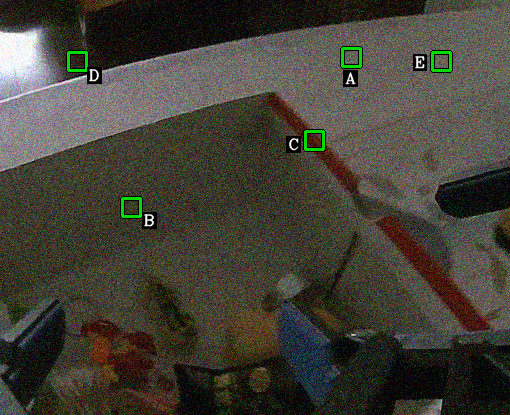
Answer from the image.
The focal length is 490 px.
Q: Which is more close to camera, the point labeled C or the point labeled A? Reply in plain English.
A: It's the point labeled C.
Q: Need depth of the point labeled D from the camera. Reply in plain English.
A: Roughly 181.1 cm from the viewpoint.
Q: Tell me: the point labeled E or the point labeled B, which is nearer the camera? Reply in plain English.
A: The point labeled B, by the look of it.
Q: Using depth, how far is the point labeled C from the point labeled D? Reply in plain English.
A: 177.3 cm
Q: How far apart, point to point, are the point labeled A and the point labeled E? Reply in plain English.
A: Roughly 12.9 cm in a straight line.
